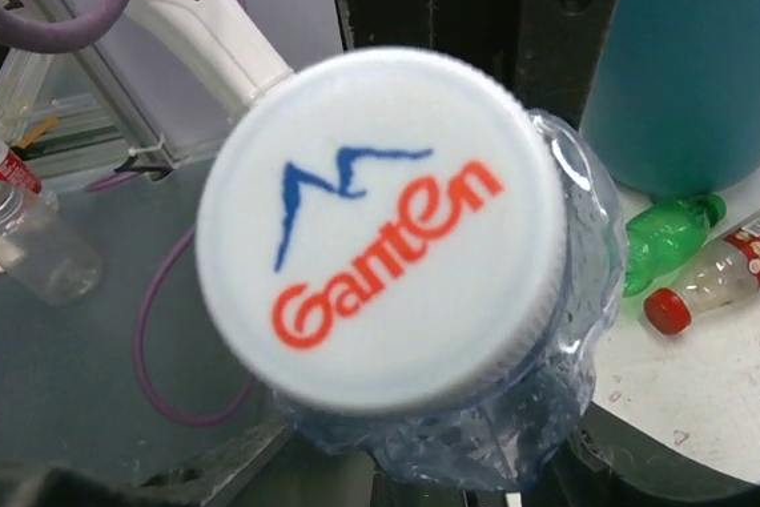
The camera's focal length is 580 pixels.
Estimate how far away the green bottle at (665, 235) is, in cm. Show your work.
True size ≈ 5.9 cm
Edge pixels: (648, 209), (683, 262)
Apparent size = √((683 − 648)² + (262 − 209)²) = 64 px
Depth = focal length × true size ÷ apparent size = 580 × 5.9 ÷ 64 = 53.5 cm
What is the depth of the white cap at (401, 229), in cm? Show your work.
True size ≈ 4.4 cm
Edge pixels: (195, 243), (565, 219)
Apparent size = √((565 − 195)² + (243 − 219)²) = 371 px
Depth = focal length × true size ÷ apparent size = 580 × 4.4 ÷ 371 = 6.9 cm
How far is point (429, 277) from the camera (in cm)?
6.7
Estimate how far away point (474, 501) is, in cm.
45.3
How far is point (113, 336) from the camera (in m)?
0.59
